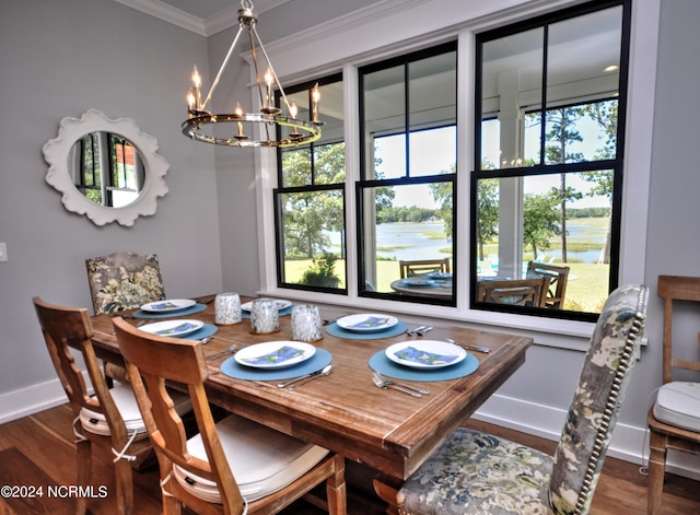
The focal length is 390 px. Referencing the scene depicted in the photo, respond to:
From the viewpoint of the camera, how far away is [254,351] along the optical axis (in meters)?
1.39

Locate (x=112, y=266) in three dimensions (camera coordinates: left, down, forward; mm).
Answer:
(1485, 55, 2461)

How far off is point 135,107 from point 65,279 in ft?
4.58

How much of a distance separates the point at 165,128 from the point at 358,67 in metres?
1.69

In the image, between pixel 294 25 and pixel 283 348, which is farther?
pixel 294 25

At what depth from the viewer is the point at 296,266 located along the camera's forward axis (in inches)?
134

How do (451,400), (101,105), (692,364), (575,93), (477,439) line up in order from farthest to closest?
(101,105) → (575,93) → (692,364) → (477,439) → (451,400)

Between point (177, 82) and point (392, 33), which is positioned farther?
point (177, 82)

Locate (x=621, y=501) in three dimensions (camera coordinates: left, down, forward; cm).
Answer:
(-117, 105, 170)

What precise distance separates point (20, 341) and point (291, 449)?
2403 millimetres

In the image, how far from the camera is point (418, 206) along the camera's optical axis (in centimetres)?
300

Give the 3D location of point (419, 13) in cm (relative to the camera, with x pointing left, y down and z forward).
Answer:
(-42, -147, 238)

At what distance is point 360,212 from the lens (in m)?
2.91

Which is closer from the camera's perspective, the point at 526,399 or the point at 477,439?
the point at 477,439

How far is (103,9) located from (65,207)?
1484mm

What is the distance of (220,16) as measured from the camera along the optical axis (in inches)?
130

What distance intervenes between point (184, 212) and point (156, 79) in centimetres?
109

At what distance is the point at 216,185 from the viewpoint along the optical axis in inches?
144

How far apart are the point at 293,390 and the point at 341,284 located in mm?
2034

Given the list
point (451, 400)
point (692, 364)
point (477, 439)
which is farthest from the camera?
point (692, 364)

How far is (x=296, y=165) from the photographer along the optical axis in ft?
10.7

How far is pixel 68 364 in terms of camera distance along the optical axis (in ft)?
4.80

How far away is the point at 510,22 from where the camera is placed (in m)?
2.17
